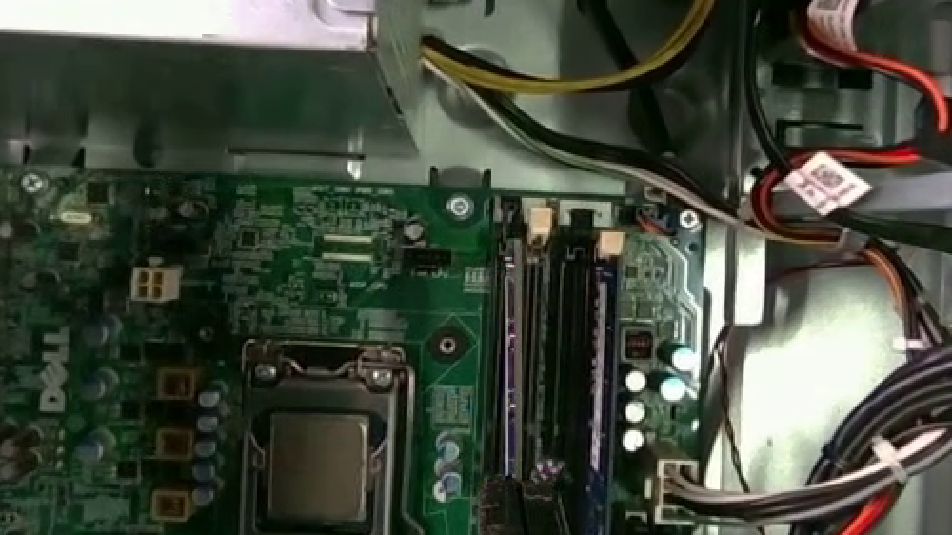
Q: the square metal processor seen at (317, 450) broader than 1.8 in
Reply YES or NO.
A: NO
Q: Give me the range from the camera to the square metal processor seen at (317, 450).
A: Somewhere near 9.0 in.
